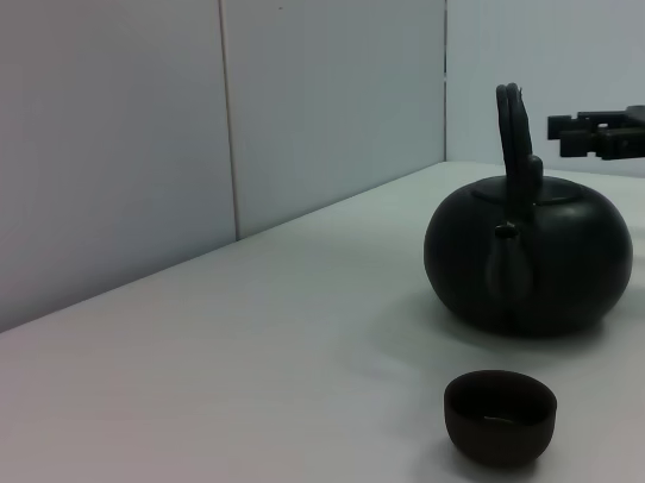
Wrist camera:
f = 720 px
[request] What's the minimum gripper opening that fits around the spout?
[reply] 2.5 cm.
